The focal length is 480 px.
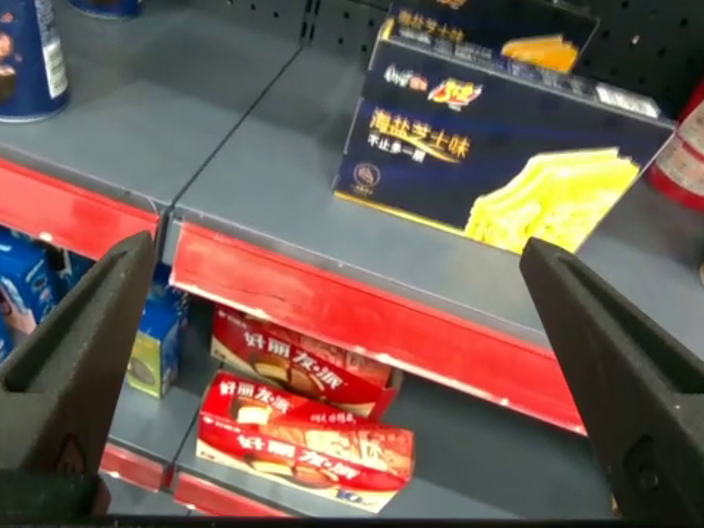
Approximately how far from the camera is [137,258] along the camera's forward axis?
0.353 feet

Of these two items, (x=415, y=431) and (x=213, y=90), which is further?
(x=415, y=431)

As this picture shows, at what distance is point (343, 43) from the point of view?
502 mm

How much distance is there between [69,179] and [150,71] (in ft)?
0.468

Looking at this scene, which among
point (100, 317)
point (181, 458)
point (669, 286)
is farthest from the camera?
point (181, 458)

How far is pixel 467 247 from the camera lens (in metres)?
0.334

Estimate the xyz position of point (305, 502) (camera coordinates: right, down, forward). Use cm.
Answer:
(-5.8, 29.6, 59.4)

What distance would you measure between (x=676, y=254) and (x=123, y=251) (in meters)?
0.422

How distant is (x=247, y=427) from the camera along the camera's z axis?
0.529 meters

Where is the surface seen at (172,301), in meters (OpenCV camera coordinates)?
(-0.224, 0.047, 0.582)

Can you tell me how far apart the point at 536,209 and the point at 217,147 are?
0.219 meters

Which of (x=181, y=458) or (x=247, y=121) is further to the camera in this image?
(x=181, y=458)

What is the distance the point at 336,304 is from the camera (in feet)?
0.952

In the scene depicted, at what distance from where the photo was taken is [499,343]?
291 mm

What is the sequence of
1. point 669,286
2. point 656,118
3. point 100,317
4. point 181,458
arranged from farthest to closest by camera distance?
point 181,458
point 669,286
point 656,118
point 100,317

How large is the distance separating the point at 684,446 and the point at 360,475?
1.737ft

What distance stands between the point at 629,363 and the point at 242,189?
0.263 m

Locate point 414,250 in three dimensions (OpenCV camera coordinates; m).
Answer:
(0.039, -0.009, 0.318)

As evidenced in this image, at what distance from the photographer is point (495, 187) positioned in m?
0.313

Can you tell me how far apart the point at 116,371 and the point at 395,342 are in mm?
216

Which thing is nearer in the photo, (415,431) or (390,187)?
(390,187)

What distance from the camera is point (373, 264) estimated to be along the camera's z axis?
29.7 cm

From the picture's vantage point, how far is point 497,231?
13.15 inches
